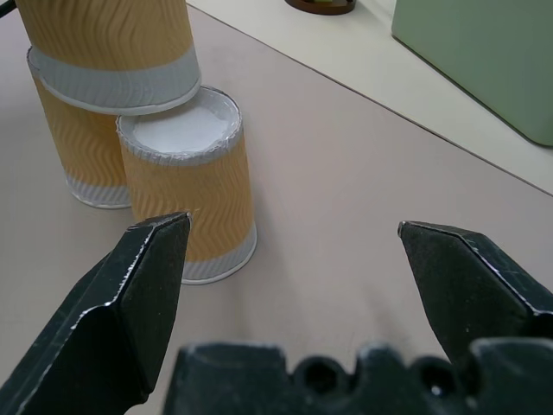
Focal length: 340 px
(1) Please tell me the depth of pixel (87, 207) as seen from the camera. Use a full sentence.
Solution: Pixel (87, 207) has a depth from the camera of 21.7 centimetres.
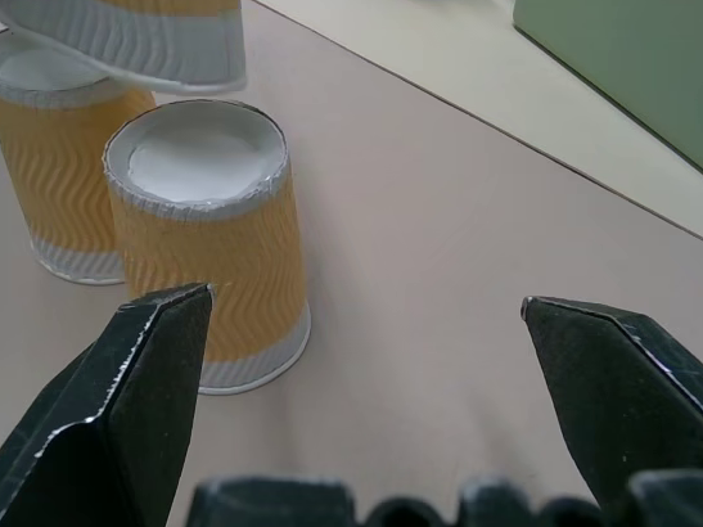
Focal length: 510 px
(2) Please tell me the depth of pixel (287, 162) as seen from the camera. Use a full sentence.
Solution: Pixel (287, 162) has a depth from the camera of 15.3 centimetres.
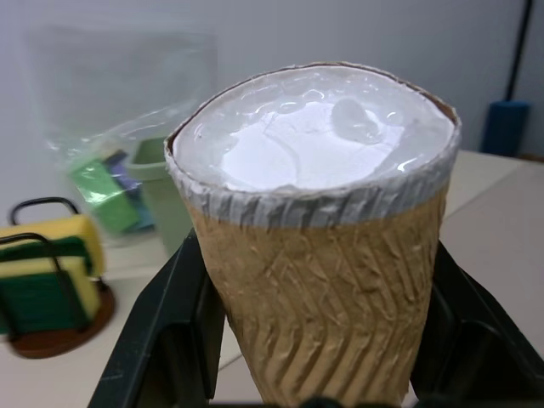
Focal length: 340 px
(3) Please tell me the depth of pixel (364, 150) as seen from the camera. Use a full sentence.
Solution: Pixel (364, 150) has a depth from the camera of 6.2 centimetres.
